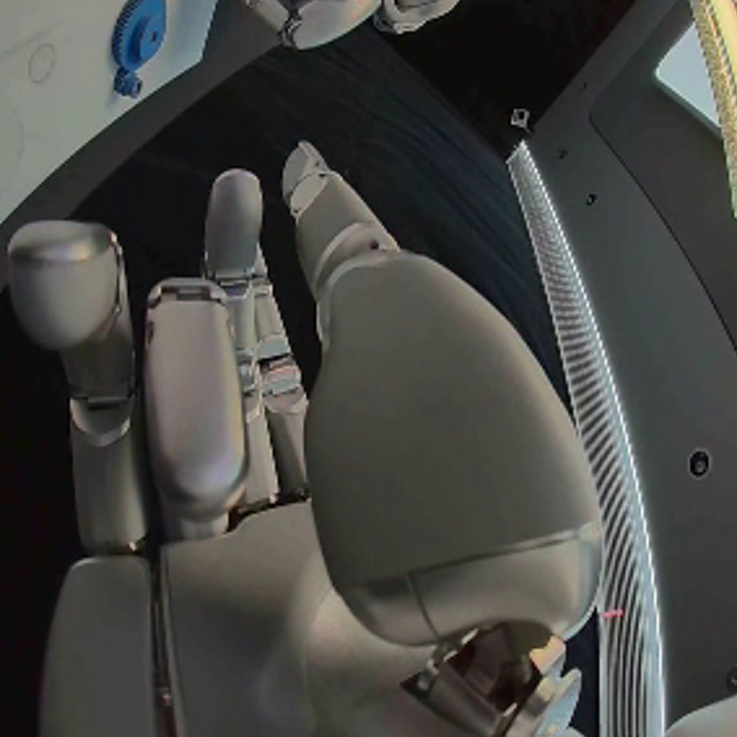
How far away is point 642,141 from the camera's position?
1.644 m

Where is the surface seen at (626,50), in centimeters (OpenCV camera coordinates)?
(219.1, -193.4, 189.0)

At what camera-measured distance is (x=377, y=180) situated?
4.301ft

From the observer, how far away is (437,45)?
2149 mm

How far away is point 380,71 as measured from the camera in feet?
5.664

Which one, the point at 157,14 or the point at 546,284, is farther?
the point at 546,284

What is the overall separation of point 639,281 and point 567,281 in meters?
0.481

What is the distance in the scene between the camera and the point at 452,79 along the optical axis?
2308 millimetres

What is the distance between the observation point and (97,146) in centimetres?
24.4

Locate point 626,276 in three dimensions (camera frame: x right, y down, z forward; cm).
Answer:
(141.5, -34.1, 158.3)

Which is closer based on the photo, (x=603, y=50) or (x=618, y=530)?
(x=618, y=530)

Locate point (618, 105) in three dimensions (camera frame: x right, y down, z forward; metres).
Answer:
(1.885, -1.433, 1.862)

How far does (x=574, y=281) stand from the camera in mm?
1883

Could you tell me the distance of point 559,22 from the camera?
2.077 meters

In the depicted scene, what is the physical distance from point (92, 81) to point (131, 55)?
1.50 inches

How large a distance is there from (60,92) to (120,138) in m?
0.141

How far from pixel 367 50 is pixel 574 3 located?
2.043 meters

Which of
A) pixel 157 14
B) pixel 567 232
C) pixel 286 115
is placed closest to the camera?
pixel 157 14

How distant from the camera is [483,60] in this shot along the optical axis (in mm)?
2245

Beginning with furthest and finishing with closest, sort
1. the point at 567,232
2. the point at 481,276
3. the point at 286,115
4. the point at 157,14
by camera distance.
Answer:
the point at 567,232 → the point at 481,276 → the point at 286,115 → the point at 157,14

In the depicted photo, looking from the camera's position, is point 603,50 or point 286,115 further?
point 603,50

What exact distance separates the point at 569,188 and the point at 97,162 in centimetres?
263.1

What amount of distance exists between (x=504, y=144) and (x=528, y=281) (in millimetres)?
1358
